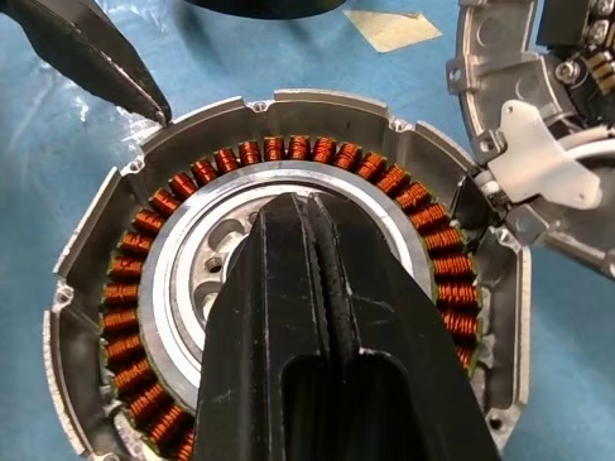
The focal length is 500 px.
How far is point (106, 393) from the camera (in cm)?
10.1
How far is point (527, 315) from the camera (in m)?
0.087
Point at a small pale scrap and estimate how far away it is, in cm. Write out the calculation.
Position in the image: (389, 32)
Edge pixels: (359, 31), (441, 34)
Apparent span = sqrt((441 - 359)**2 + (34 - 31)**2) = 82 px
True span ~ 2.9 cm
Depth = focal length * true span / apparent span = 500 * 2.9 / 82 = 17.7 cm
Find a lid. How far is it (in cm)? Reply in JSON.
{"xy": [560, 118], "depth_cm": 9.0}
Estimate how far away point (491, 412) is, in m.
0.083
